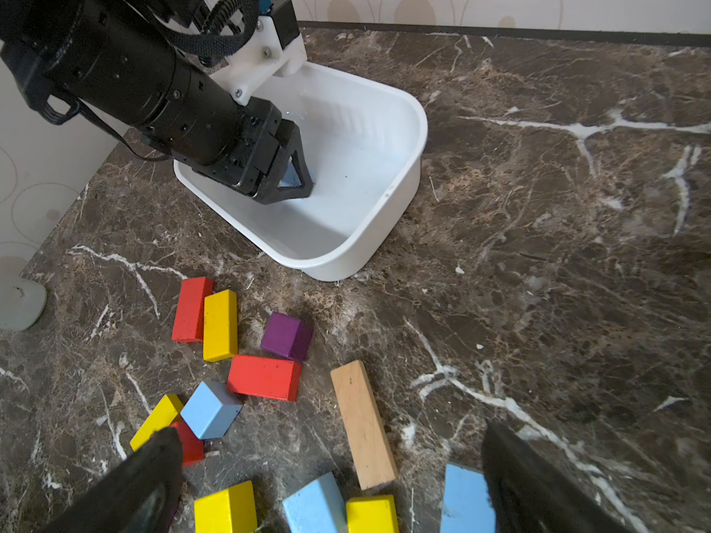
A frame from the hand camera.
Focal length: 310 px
The TCP reaches the tub located at (397, 194) after a tool-frame translation of 49 millimetres right, 29 millimetres up and 169 millimetres forward.
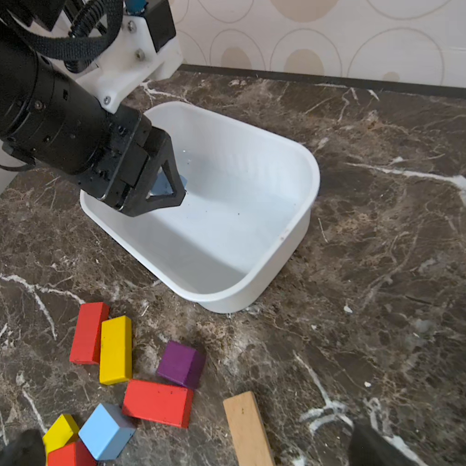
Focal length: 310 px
The TCP reaches the brick located at (170, 181) after a tool-frame translation of 25 millimetres left, 26 millimetres up and 221 millimetres forward.
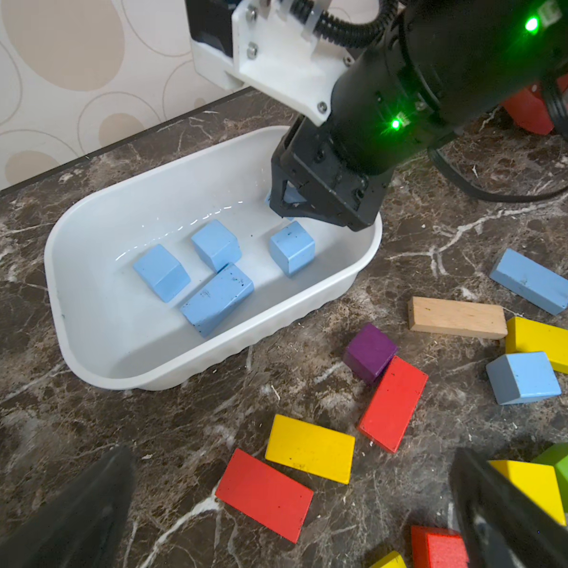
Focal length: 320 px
The TCP reaches the flat red block located at (264, 493) after a tool-frame translation of 19 millimetres left, 124 millimetres down and 67 millimetres forward.
